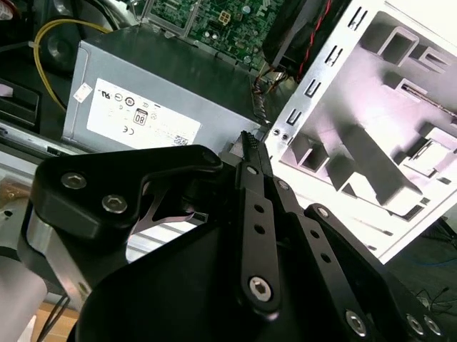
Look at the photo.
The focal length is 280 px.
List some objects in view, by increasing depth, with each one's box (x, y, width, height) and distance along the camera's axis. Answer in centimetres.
- yellow cable: [33, 19, 78, 92]; 25.9 cm
- green circuit board: [151, 0, 133, 71]; 30.2 cm

